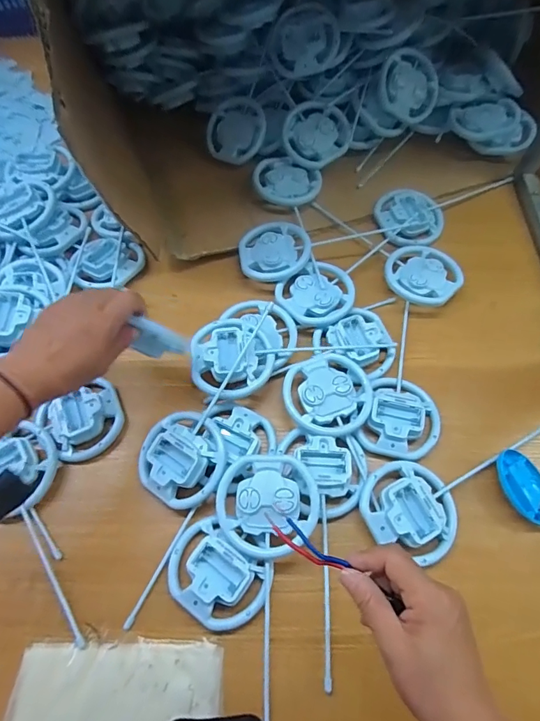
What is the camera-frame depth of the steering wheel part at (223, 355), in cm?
51.9
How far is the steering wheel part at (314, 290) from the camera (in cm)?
57.2
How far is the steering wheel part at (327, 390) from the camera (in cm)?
51.0
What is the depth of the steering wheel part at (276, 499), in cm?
44.6
